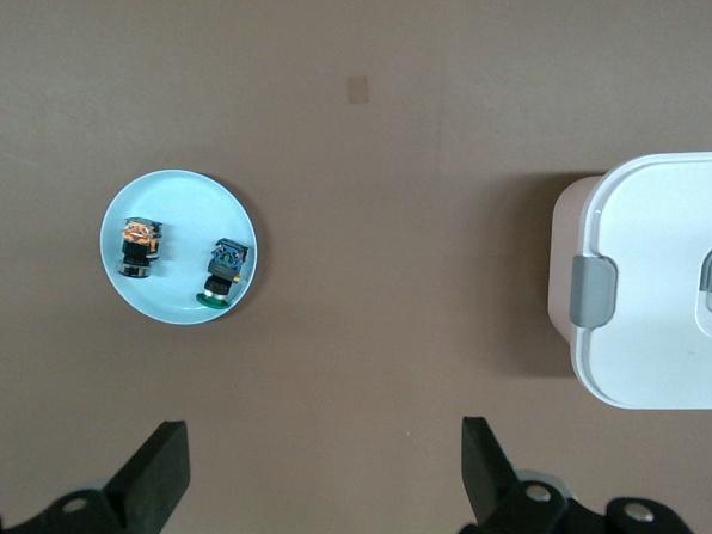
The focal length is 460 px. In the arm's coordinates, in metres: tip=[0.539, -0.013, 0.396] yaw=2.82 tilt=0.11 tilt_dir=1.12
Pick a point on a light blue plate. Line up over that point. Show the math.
Light blue plate: at (198, 212)
Where the gripper would land: (353, 238)
Gap right in the picture ~ -0.182 m
Gap up in the picture ~ 0.035 m
Picture right, in the arm's axes = (cos(yaw), sin(yaw)) = (cos(2.82), sin(2.82)) = (-0.949, 0.316)
Picture up, in the arm's axes = (-sin(yaw), cos(yaw)) = (-0.316, -0.949)
Move = gap right * picture right + gap up * picture up = -0.182 * (-0.949, 0.316) + 0.035 * (-0.316, -0.949) = (0.162, -0.091) m
New position = tip + move = (0.539, -0.013) + (0.162, -0.091) = (0.701, -0.104) m
Distance to move = sqrt(0.162**2 + (-0.091)**2) = 0.186 m
Lined up already (within 0.02 m)? 0.186 >= 0.02, so no
